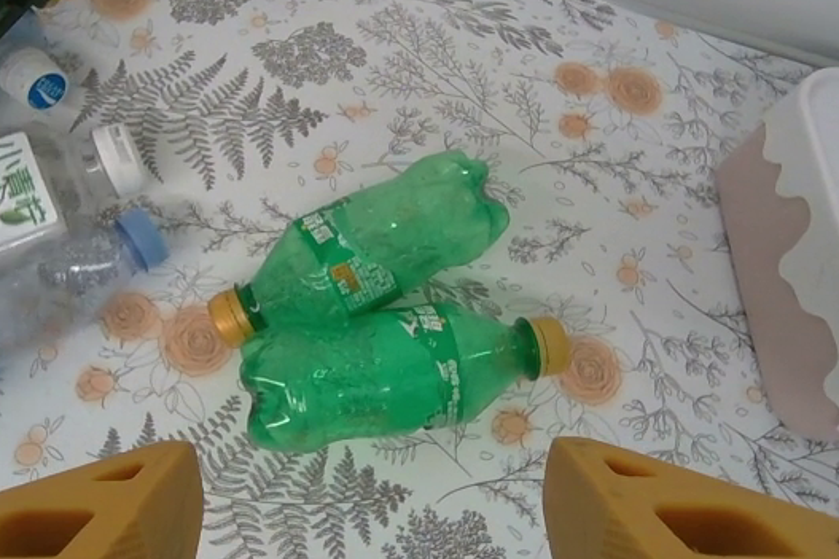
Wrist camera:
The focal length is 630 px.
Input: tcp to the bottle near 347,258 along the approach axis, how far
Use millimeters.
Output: 202
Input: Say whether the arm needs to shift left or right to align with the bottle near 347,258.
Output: left
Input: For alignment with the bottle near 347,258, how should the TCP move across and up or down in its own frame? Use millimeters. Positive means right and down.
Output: (-11, 70)
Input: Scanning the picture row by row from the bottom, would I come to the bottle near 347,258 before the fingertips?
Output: no
